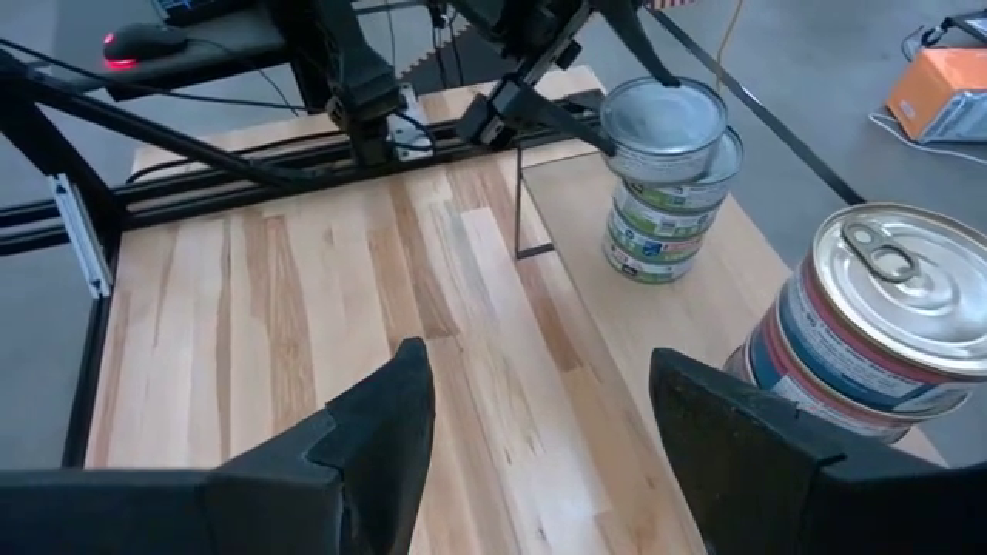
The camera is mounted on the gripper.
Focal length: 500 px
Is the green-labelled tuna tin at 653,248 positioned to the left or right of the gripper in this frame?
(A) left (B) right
(B)
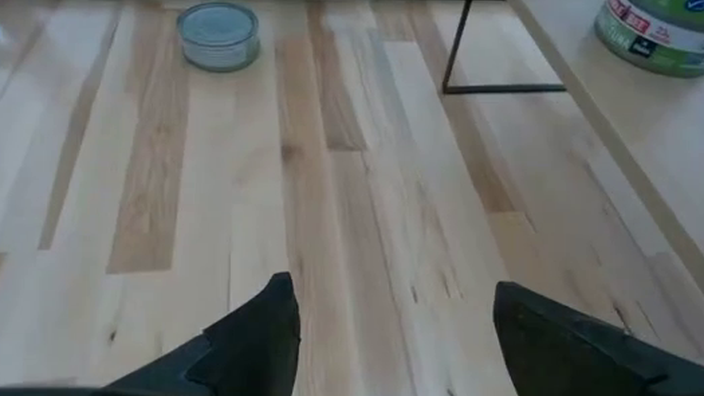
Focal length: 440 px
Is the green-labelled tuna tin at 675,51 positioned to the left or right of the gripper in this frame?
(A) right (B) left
(A)
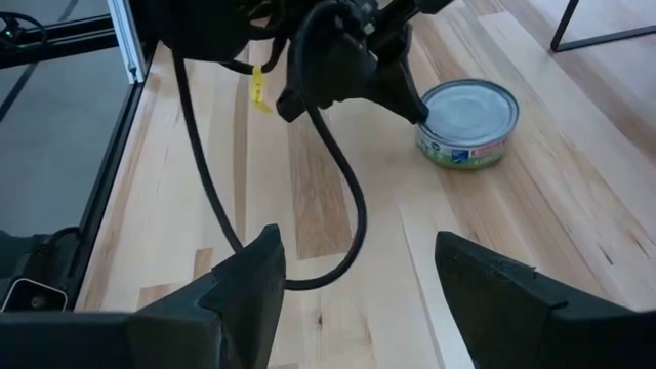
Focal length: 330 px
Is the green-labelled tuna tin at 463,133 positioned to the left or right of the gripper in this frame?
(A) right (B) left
(A)
